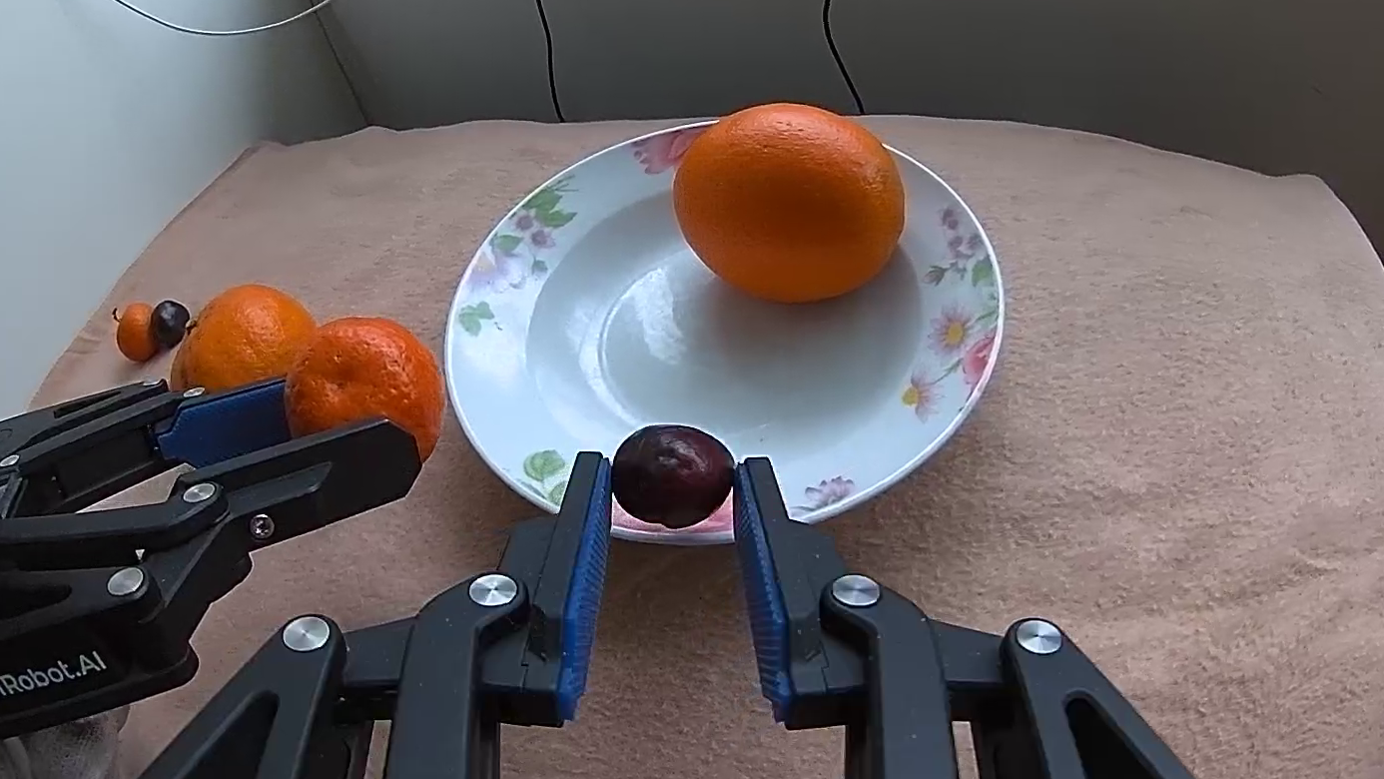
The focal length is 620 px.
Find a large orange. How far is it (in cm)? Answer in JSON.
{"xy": [786, 194], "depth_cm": 17.2}
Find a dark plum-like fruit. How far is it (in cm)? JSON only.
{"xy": [669, 473], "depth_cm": 11.5}
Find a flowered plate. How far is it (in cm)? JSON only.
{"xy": [586, 330], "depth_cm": 21.6}
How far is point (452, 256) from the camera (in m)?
0.272
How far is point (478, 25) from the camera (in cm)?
45.5
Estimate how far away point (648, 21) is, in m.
0.413
